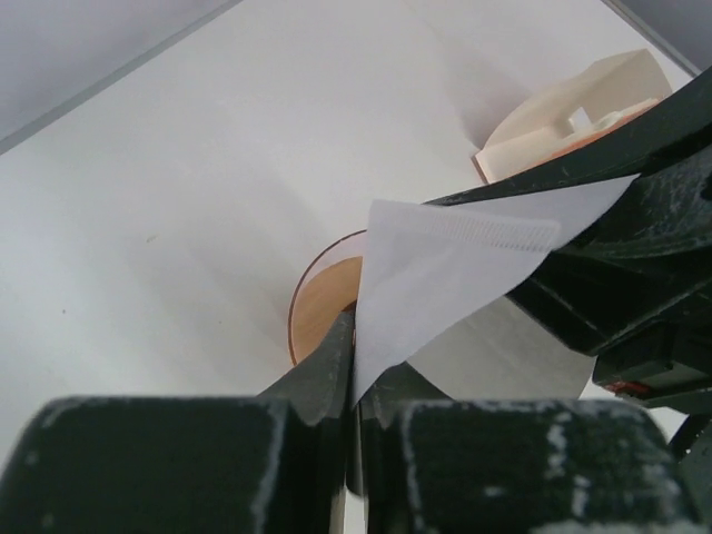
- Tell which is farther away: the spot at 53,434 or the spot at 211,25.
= spot at 211,25
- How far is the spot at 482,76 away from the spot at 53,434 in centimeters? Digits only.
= 59.3
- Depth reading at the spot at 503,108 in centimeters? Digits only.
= 53.1
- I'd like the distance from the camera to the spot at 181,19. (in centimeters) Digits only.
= 50.3
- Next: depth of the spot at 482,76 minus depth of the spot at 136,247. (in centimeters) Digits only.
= 9.8
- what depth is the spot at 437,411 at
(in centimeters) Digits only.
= 3.4
